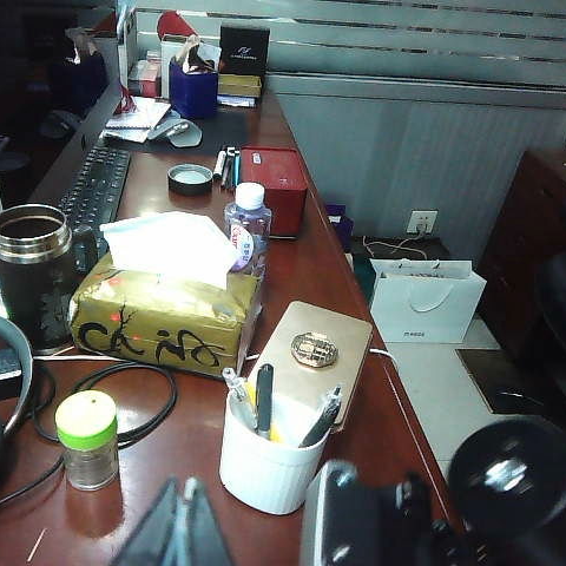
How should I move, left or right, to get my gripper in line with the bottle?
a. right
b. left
b
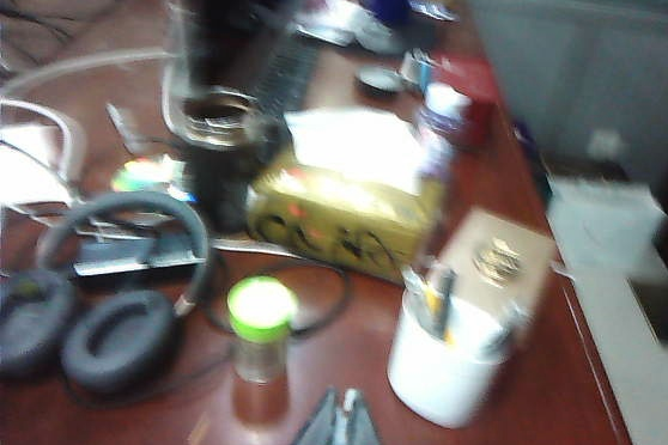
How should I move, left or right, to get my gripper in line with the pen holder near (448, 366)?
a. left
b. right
b
